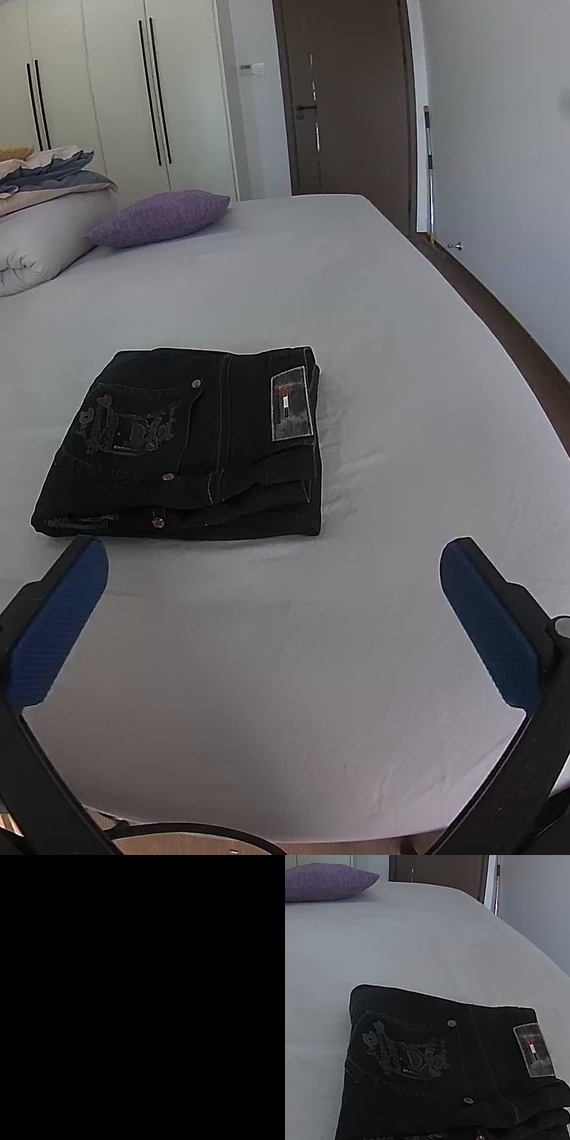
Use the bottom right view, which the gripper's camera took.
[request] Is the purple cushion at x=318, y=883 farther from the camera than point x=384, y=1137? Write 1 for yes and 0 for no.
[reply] 1
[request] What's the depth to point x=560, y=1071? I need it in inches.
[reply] 14.8 in
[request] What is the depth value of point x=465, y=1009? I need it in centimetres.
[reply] 39.1 cm
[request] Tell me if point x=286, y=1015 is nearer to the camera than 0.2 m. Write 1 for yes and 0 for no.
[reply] 0
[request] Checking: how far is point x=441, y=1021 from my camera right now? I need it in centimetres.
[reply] 37.0 cm
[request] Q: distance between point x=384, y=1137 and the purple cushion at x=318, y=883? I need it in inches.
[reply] 38.4 in
